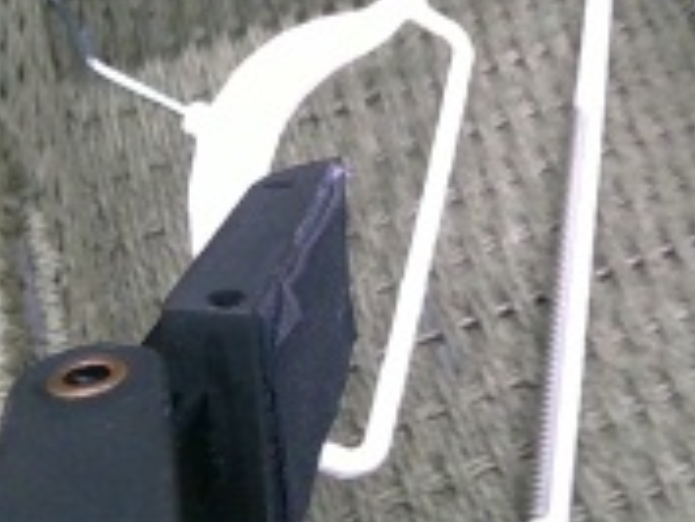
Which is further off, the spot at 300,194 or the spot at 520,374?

Probably the spot at 520,374.

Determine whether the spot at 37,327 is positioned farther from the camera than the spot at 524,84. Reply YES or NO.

NO

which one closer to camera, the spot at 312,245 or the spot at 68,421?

Going with the spot at 68,421.

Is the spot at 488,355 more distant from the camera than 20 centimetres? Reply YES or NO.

YES

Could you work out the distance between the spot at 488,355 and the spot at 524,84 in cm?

roughly 11.4 centimetres

